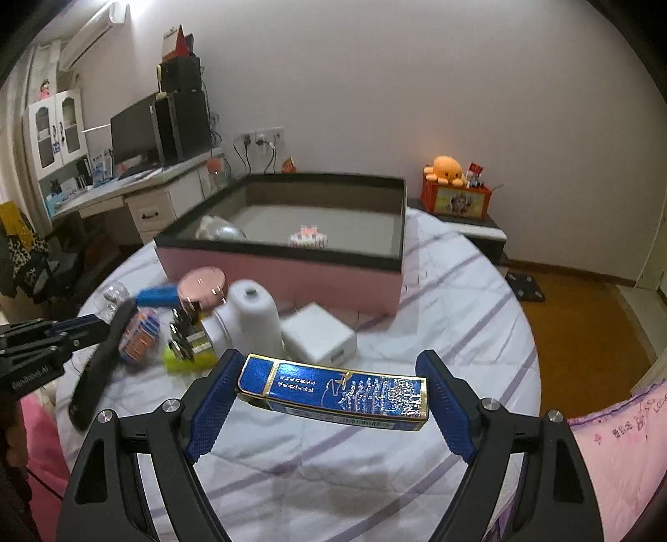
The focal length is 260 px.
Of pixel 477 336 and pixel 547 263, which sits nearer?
pixel 477 336

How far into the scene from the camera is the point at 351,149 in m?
1.160

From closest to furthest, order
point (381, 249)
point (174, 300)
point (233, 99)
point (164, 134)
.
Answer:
point (174, 300), point (381, 249), point (164, 134), point (233, 99)

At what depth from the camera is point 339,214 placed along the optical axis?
1.235ft

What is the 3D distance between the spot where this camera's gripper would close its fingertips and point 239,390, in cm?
5.2

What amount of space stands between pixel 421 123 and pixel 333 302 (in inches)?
47.58

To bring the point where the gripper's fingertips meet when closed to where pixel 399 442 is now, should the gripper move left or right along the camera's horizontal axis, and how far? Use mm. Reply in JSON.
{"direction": "right", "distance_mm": 42}

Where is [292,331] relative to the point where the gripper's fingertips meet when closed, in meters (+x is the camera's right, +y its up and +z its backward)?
(-0.028, 0.003, -0.056)

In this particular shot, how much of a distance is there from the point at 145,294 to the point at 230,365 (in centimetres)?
22.5

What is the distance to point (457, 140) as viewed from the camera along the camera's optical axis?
1.024 meters

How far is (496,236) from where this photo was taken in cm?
94.4

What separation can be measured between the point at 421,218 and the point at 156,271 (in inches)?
15.28

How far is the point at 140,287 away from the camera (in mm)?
263

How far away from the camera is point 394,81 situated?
0.897 meters

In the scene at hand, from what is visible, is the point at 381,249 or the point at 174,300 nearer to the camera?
the point at 174,300

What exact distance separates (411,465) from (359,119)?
4.293 feet

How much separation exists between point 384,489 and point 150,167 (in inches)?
60.67

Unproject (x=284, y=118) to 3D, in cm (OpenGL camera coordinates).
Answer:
(-22.1, 84.1, -108.8)

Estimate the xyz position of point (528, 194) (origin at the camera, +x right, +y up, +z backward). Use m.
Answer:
(1.167, 0.533, -1.092)

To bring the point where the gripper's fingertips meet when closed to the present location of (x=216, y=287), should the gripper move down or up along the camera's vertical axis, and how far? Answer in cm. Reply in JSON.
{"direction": "up", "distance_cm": 3.5}

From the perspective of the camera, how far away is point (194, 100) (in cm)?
89.0

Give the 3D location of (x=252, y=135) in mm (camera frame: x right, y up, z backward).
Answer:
(-403, 793, -1150)

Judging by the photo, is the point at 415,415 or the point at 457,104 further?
the point at 457,104

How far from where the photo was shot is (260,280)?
0.767ft

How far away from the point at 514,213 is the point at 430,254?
54.59 inches

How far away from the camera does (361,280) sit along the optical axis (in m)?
0.204

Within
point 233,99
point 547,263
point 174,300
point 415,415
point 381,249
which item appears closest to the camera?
point 415,415
